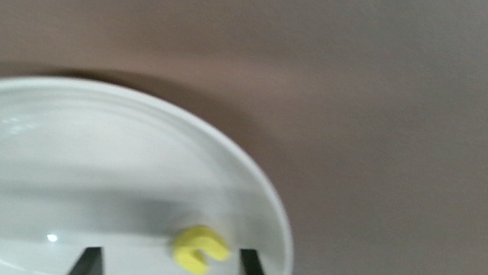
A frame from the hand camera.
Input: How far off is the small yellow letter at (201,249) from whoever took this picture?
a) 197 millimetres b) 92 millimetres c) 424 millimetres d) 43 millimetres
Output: a
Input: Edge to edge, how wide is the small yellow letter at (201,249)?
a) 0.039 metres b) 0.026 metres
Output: b
